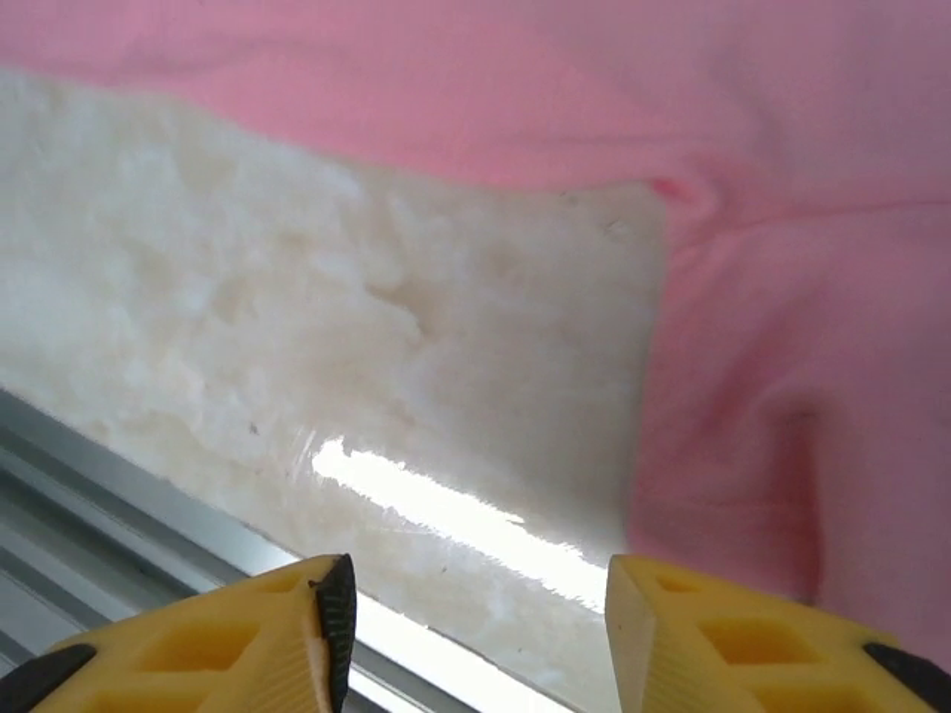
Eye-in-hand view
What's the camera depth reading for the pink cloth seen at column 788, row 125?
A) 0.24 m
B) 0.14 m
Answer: B
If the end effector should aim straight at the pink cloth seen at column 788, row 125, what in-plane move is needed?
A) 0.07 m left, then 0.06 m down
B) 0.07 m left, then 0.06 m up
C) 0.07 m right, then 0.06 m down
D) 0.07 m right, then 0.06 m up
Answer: D
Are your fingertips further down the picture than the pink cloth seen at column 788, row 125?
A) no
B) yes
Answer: B
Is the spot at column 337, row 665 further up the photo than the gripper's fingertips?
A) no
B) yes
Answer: A
